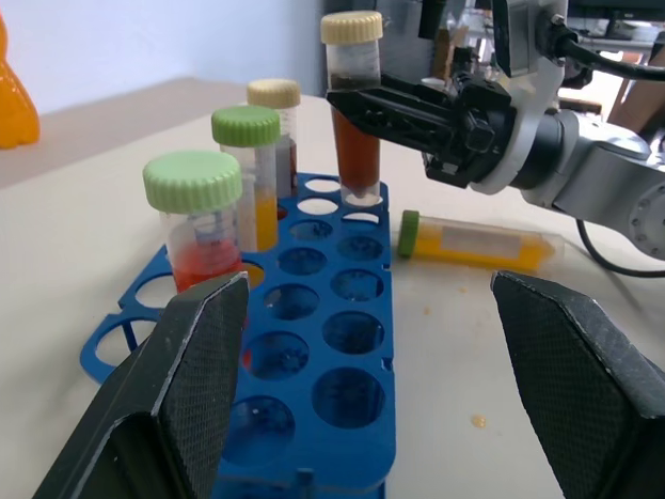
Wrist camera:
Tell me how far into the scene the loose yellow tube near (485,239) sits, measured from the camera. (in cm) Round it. Roughly 30cm.
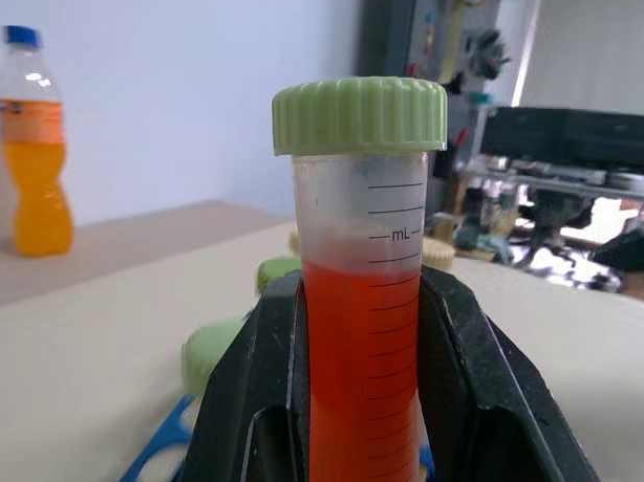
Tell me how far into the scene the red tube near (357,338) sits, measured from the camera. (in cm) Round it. Roughly 8cm.
